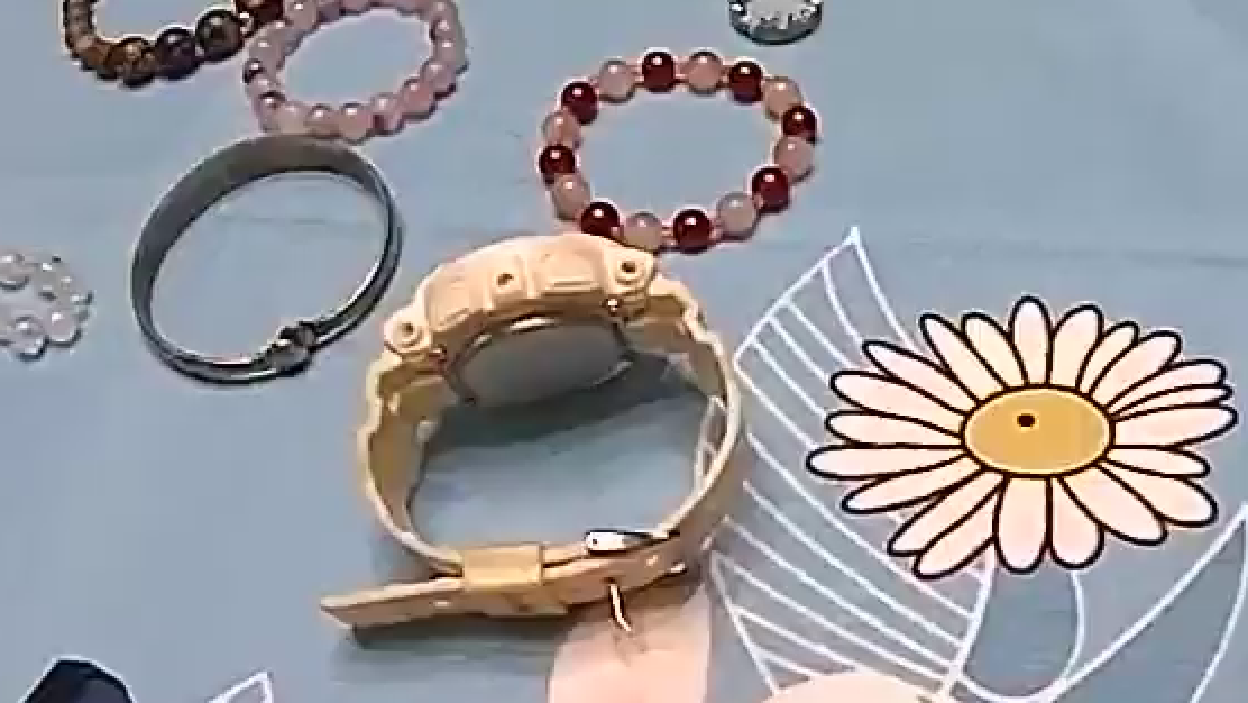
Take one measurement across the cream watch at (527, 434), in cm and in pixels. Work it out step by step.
True size: about 6.1 cm
Endpoints: (512, 238), (541, 617)
Size in the image = sqrt((541 - 512)^2 + (617 - 238)^2) = 380 px
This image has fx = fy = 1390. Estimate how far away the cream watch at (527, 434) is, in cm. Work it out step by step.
Distance = focal length * true size / size in the image = 1390 * 6.1 / 380 = 22.3 cm
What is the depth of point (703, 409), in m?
0.249
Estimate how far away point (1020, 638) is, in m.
0.215
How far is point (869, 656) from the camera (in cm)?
21.6
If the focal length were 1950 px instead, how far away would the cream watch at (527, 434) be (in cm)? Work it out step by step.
Distance = focal length * true size / size in the image = 1950 * 6.1 / 380 = 31.3 cm
